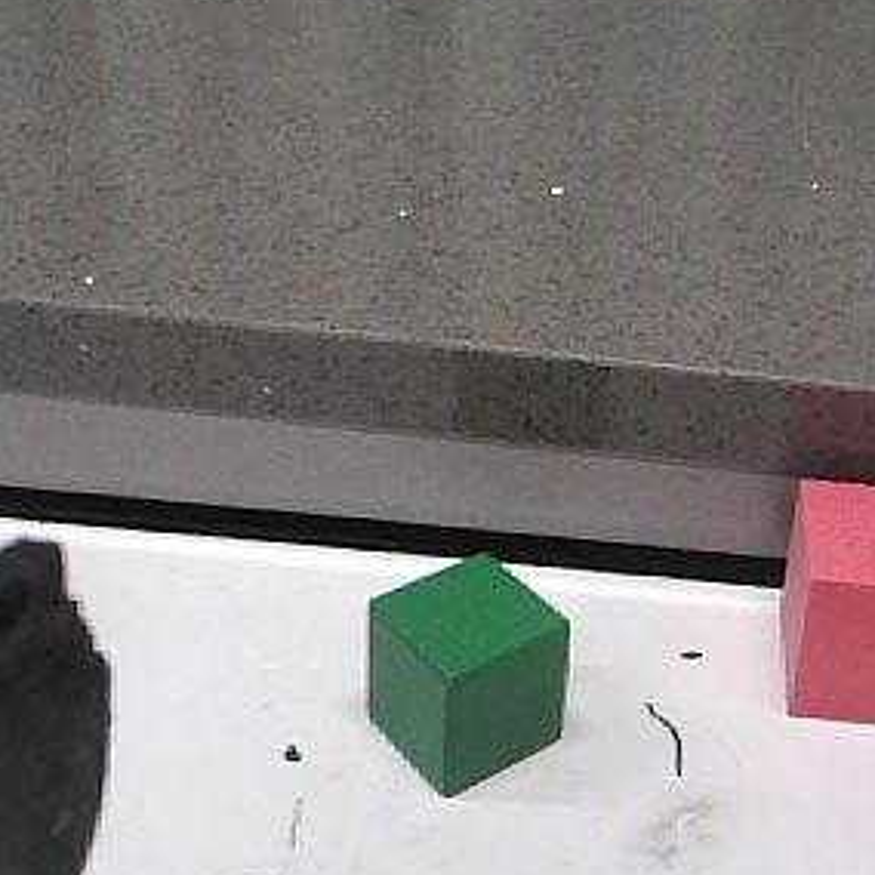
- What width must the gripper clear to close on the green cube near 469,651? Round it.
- Something like 7 centimetres.
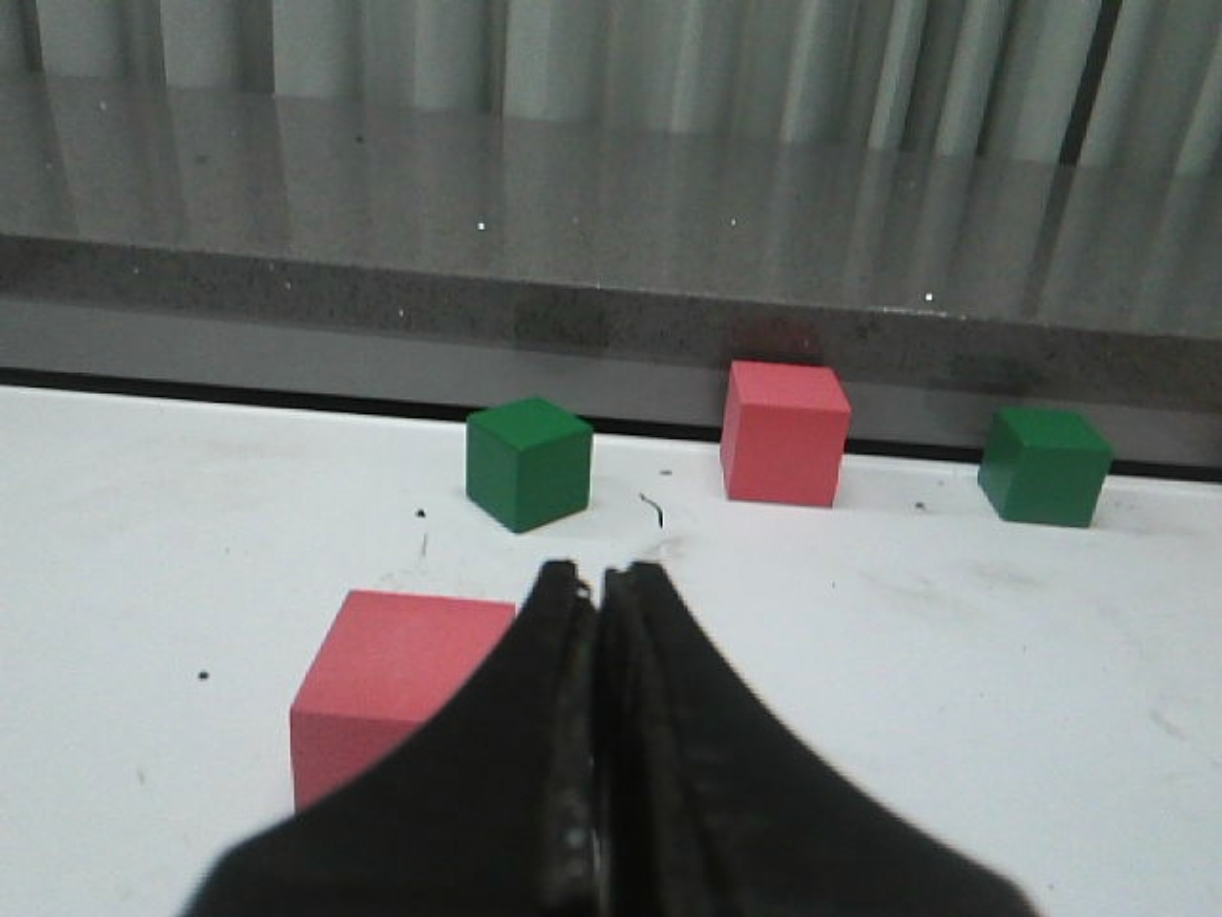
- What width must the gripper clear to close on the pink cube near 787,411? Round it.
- Something like 7 centimetres.
